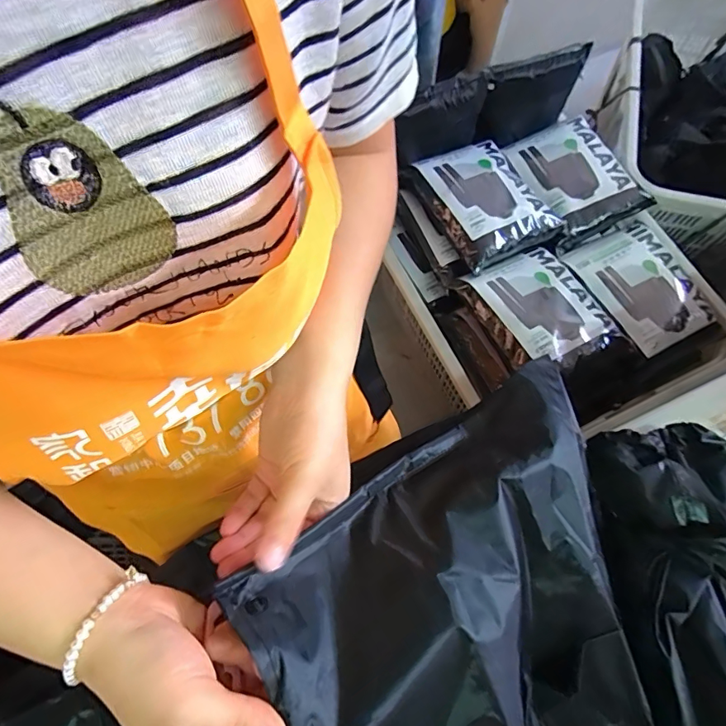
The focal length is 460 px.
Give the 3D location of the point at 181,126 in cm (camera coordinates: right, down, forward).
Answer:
(-7.0, -9.2, 17.8)

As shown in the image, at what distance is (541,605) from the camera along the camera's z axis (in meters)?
0.32

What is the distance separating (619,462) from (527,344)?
47.1 centimetres

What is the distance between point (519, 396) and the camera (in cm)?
37.0

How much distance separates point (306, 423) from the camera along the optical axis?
11.09 inches

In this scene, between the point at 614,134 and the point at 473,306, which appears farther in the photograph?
the point at 614,134

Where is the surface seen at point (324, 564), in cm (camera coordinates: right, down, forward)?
(-2.4, 12.7, 28.9)

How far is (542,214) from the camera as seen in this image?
3.124 feet

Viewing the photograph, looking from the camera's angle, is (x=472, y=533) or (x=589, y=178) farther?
(x=589, y=178)

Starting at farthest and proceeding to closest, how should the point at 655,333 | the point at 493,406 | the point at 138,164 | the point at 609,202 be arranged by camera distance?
the point at 609,202 > the point at 655,333 > the point at 493,406 > the point at 138,164

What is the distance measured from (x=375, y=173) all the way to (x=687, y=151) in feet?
3.84

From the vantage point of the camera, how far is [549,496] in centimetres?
31.7

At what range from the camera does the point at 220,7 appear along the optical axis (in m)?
0.17

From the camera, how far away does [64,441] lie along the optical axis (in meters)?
0.22

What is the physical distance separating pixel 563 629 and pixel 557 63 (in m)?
1.08

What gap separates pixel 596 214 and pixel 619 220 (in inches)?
3.81

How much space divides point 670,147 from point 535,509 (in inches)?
48.86

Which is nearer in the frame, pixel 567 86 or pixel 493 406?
pixel 493 406

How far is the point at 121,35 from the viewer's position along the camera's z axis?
15.3cm

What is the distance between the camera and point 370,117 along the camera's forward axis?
1.026ft

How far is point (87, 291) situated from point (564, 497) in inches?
12.33

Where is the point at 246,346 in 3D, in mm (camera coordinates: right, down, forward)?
(-57, -8, 225)

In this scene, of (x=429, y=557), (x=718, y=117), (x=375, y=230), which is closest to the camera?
(x=429, y=557)
